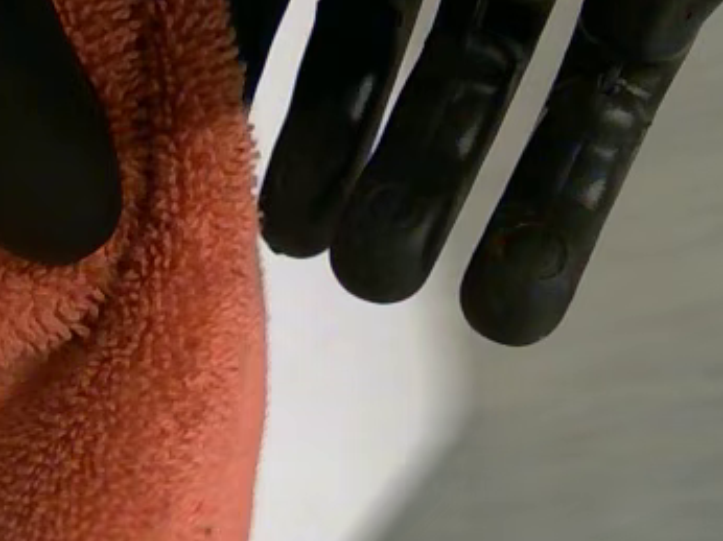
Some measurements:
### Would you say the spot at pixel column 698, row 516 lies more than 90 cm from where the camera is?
nope

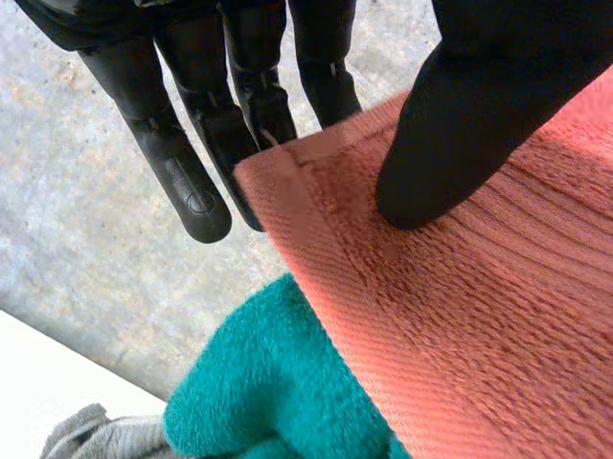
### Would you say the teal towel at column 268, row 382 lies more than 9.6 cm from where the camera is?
yep

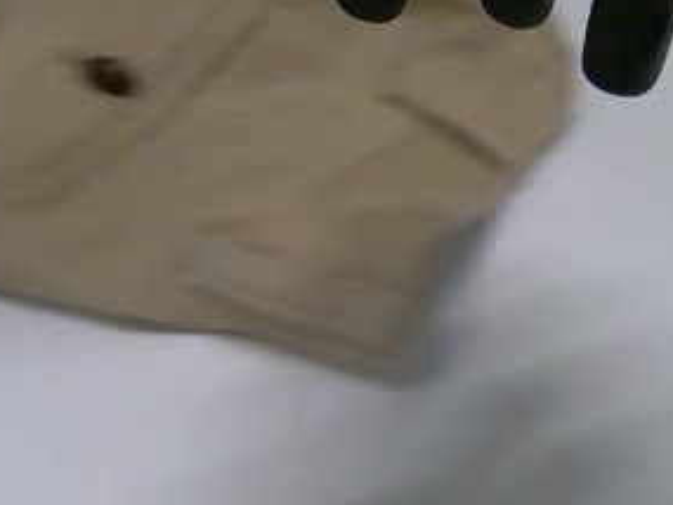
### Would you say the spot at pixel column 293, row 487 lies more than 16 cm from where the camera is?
yep

